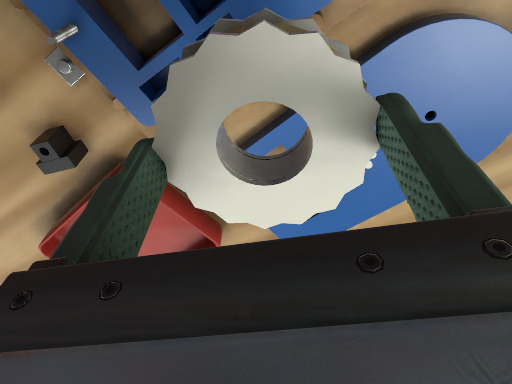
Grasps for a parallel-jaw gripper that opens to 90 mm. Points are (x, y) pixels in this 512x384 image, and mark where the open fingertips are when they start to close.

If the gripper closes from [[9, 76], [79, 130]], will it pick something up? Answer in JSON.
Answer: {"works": false, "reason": "slips"}

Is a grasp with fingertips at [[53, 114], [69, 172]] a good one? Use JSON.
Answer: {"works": true}

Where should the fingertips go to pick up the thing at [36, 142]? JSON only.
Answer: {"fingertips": [[30, 121], [93, 167]]}

